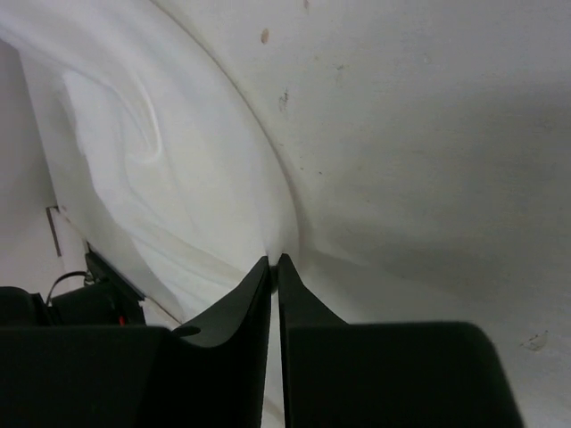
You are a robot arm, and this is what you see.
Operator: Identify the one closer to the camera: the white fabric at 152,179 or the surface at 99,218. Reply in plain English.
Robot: The white fabric at 152,179, by the look of it.
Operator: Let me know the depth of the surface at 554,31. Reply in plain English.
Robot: Depth: 3.1 inches.
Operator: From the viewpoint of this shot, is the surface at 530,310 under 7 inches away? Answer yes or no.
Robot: Yes
